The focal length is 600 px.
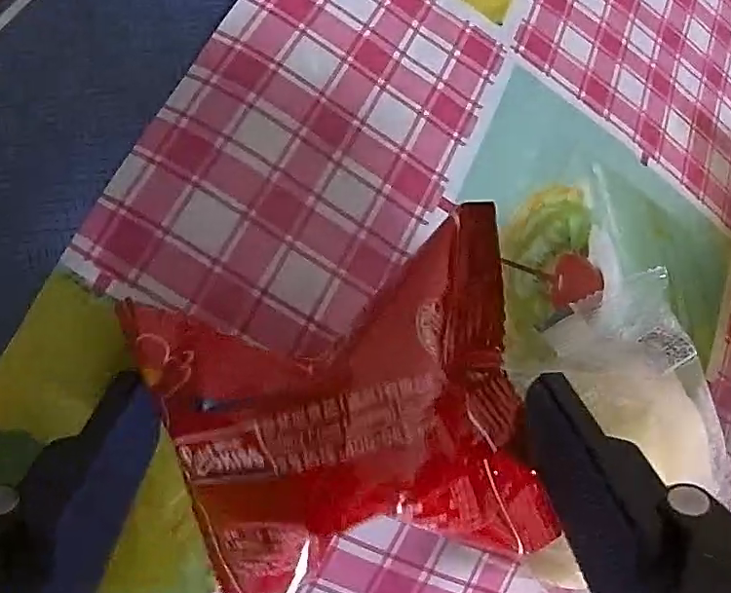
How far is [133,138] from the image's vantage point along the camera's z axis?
5.28 inches

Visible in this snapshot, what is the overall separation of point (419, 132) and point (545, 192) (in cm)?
4.4

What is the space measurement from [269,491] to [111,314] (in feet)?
0.187

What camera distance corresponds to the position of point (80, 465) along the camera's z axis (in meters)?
0.081

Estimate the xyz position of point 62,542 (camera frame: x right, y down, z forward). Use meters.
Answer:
(-0.040, 0.035, 0.069)

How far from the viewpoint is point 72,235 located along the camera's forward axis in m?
0.127

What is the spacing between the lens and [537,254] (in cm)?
16.8

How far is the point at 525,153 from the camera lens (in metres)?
0.173

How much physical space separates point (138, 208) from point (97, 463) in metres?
0.069

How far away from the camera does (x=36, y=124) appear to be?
0.414 feet

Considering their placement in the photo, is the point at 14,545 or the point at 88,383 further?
the point at 88,383

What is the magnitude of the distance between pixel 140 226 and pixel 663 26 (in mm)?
211

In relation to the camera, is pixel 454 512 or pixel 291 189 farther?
pixel 291 189

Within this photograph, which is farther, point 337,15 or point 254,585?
point 337,15

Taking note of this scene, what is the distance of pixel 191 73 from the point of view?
141 mm

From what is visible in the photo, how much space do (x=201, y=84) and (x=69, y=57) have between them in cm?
3.6

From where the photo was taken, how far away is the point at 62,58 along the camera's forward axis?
0.130 m

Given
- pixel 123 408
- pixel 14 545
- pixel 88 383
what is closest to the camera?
pixel 14 545

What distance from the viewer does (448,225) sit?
10.7cm

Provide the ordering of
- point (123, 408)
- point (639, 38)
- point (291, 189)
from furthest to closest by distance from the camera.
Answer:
point (639, 38), point (291, 189), point (123, 408)

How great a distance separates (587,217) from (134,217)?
13.1 cm

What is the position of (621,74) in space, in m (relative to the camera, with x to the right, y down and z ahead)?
(0.095, -0.078, 0.194)

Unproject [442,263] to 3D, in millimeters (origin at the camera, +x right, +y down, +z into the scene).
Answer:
(13, -6, 104)
